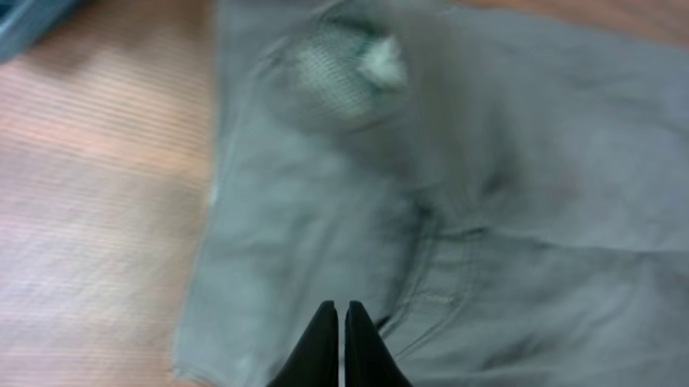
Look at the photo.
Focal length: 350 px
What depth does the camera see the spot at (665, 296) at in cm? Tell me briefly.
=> I'd say 26.0 cm.
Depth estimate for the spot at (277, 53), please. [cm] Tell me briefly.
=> Its depth is about 15.1 cm.
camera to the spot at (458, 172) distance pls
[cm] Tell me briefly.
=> 19.1 cm.
